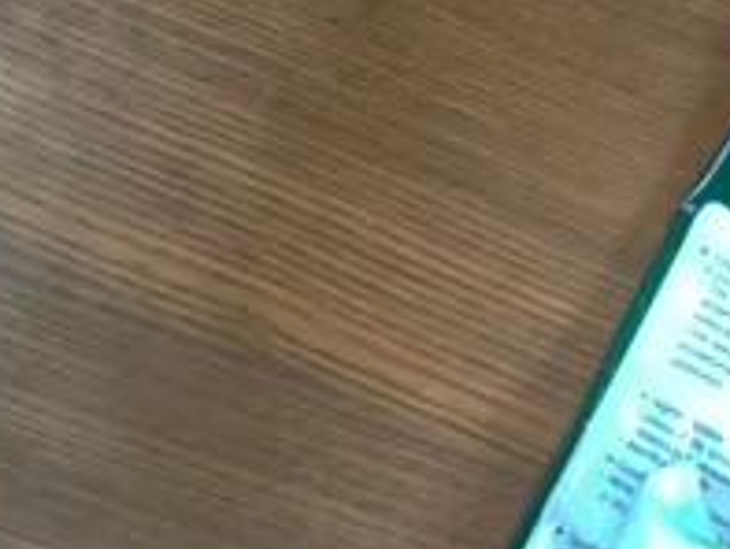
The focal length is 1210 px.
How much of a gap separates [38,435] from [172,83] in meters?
0.08

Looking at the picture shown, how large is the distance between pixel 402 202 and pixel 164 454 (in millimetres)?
77

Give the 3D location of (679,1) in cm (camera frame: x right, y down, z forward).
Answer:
(7.0, -6.1, 28.1)

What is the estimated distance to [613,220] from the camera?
0.28m

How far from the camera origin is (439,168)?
0.895 feet

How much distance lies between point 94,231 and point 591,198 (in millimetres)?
111

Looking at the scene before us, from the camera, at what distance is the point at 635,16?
0.28 meters

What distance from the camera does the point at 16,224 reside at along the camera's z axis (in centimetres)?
26.3

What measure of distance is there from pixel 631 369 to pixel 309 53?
9.9 cm

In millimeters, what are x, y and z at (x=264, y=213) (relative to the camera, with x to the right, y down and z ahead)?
(-23, -14, 268)

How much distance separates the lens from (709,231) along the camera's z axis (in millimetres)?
269

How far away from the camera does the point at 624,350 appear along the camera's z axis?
0.27 meters

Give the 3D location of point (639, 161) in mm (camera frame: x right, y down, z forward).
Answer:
(61, -25, 278)

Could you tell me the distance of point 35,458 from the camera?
0.854ft

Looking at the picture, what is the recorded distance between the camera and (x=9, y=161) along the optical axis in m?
0.26

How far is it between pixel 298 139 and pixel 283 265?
0.093ft

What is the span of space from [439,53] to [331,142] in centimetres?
3.1

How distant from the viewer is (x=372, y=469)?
26.8 cm
